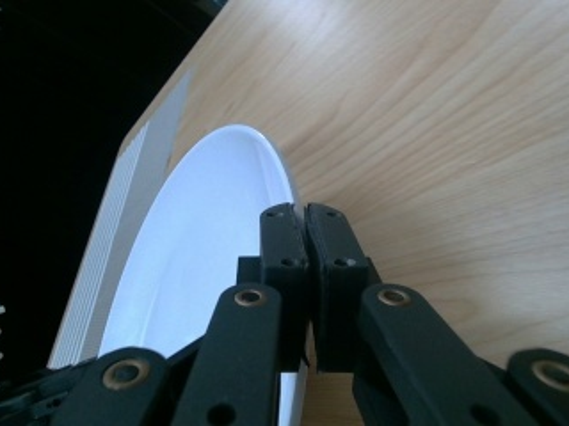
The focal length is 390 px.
1. How far is the spot at (239, 247) from where the picture was taken?
18.9 cm
2. The spot at (214, 103) and the spot at (139, 75): which one is nearer to the camera?
The spot at (214, 103)
3. Given the spot at (258, 47) and the spot at (288, 135), return the one farther from the camera.
The spot at (258, 47)
4. Is the camera closer to the spot at (278, 320) than to the spot at (520, 55)?
Yep
5. What distance separates the spot at (214, 103) from the spot at (258, 47)?
7.7 cm
6. If you stretched a string from the spot at (288, 135) straight to the spot at (239, 247), how long would it be?
9.9 cm
